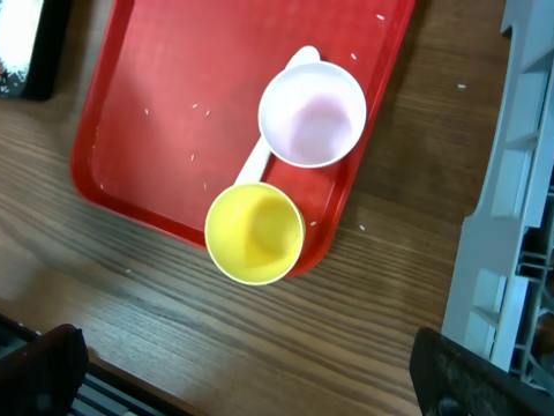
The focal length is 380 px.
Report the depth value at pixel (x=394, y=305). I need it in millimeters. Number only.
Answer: 338
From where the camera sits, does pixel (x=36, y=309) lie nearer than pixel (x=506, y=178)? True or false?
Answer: False
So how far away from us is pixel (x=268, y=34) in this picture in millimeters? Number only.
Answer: 363
